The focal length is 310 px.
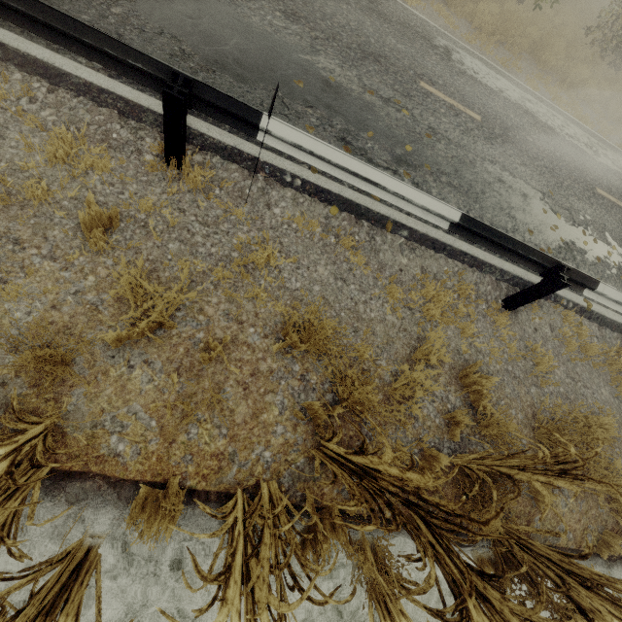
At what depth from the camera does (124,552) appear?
250 cm

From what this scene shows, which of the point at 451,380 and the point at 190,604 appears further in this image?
the point at 451,380

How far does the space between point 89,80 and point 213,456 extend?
4.20 meters

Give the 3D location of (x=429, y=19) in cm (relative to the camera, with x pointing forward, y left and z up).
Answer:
(846, -321, 792)

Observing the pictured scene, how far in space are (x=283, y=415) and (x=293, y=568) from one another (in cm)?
140

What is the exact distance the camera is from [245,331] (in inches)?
124

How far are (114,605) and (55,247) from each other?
2981 mm

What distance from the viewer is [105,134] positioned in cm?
340

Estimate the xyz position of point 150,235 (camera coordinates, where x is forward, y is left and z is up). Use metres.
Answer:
(3.16, 1.63, 0.77)

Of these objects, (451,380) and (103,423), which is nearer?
(103,423)

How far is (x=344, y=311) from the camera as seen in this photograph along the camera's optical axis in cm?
369

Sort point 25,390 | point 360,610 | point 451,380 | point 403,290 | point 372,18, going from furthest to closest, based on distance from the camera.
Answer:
point 372,18 → point 403,290 → point 451,380 → point 360,610 → point 25,390

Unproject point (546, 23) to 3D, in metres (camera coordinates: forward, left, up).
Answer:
(12.29, -9.31, 11.35)

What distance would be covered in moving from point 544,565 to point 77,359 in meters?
4.37

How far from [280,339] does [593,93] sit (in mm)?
14432

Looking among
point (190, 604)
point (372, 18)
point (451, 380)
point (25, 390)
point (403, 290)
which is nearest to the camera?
point (25, 390)

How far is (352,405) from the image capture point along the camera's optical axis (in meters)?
3.26

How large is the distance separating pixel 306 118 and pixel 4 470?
488 cm

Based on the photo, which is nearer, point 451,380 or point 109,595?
point 109,595

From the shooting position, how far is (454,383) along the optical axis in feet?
12.7

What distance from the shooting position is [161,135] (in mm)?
3639

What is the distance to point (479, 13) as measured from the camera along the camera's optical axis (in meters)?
9.23

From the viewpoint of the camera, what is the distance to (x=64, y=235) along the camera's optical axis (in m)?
2.86
